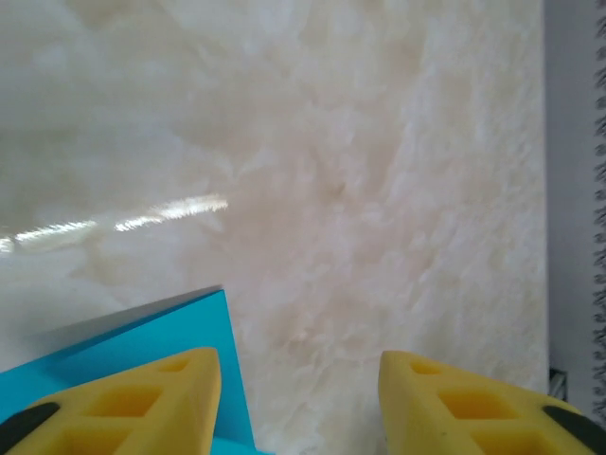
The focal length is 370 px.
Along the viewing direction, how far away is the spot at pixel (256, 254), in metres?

0.184

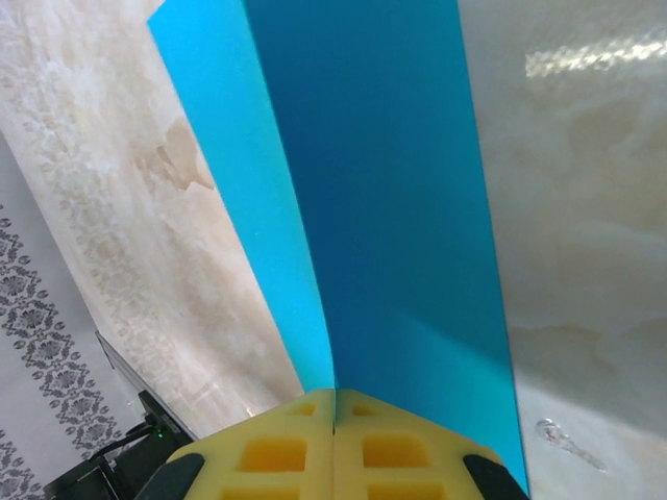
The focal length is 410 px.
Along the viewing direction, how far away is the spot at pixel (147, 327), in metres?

0.356

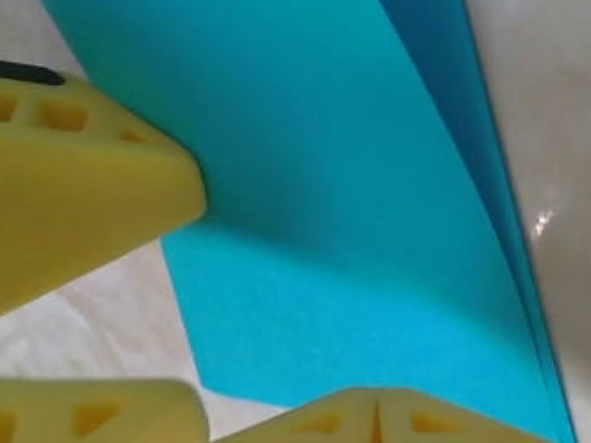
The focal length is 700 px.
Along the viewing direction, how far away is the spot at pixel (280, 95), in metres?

0.116

